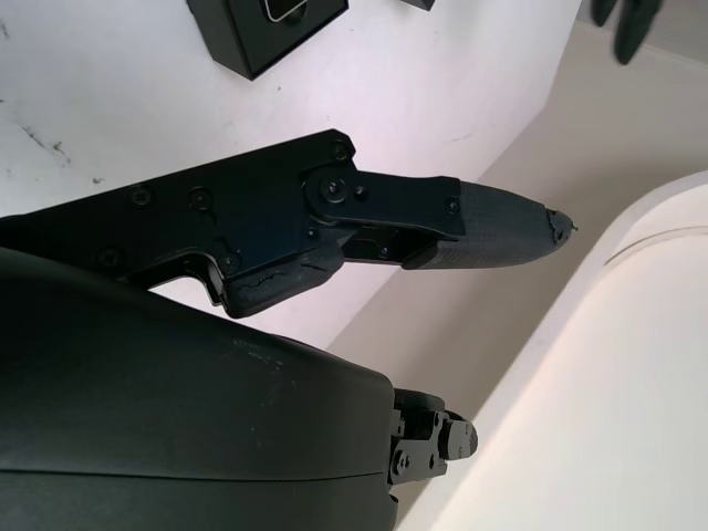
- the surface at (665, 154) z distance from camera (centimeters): 107.5
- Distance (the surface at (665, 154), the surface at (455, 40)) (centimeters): 85.8
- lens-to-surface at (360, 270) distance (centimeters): 72.7
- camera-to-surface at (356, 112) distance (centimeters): 43.2
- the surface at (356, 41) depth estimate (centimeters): 37.2
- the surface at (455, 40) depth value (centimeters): 51.0
